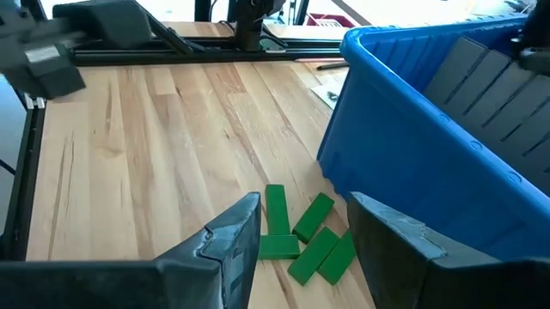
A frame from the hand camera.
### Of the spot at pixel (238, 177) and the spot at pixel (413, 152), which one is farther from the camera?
It would be the spot at pixel (238, 177).

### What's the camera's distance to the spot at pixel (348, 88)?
The camera is 32 centimeters from the spot at pixel (348, 88).

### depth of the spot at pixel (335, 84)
62 centimeters from the camera.

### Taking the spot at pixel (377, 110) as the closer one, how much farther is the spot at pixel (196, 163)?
by 10 centimeters

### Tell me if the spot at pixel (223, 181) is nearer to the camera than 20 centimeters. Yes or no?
no

